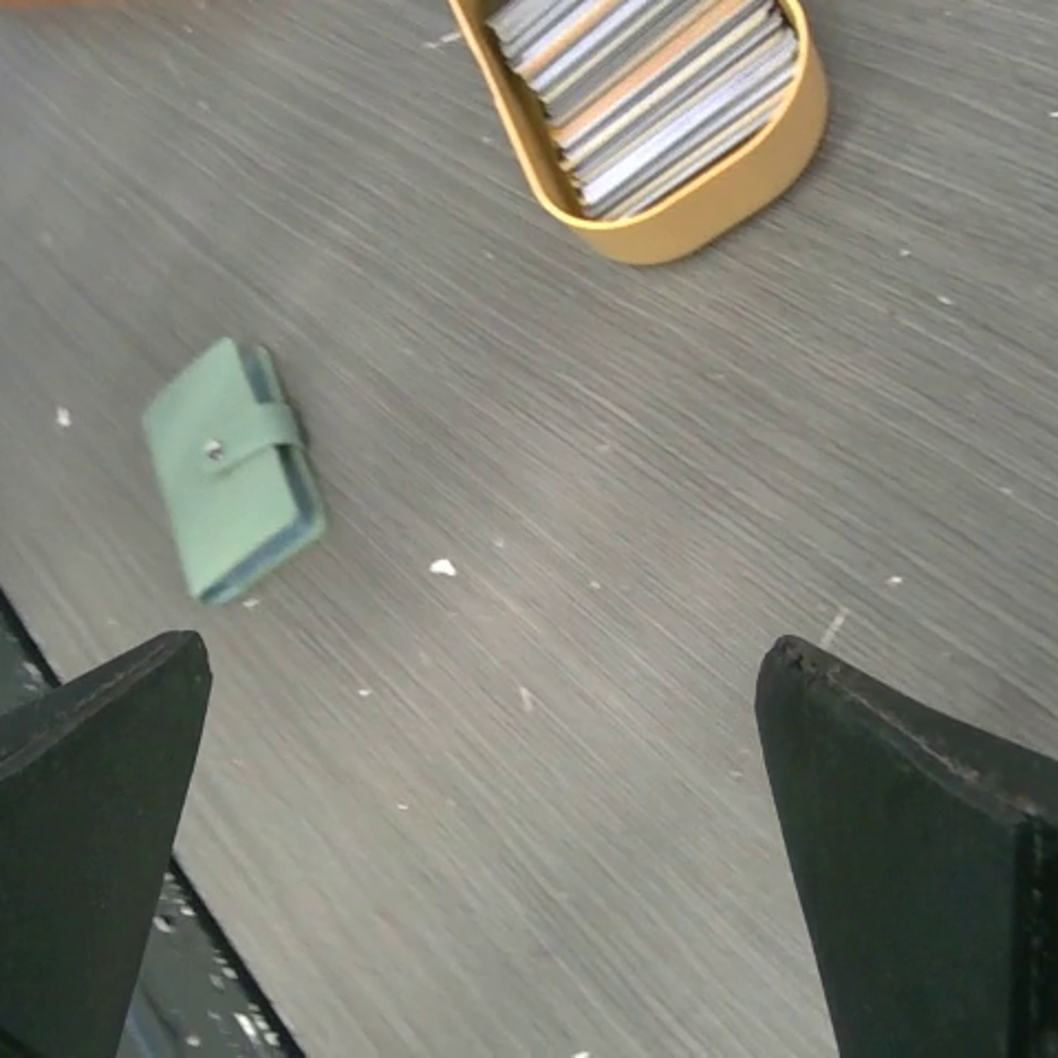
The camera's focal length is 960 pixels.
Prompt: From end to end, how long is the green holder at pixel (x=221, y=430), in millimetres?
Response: approx. 110 millimetres

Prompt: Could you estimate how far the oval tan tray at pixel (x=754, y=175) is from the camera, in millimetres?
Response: approx. 312 millimetres

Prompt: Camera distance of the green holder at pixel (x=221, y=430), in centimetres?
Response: approx. 43.4 centimetres

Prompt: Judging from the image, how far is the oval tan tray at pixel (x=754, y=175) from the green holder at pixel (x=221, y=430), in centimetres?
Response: approx. 25.3 centimetres

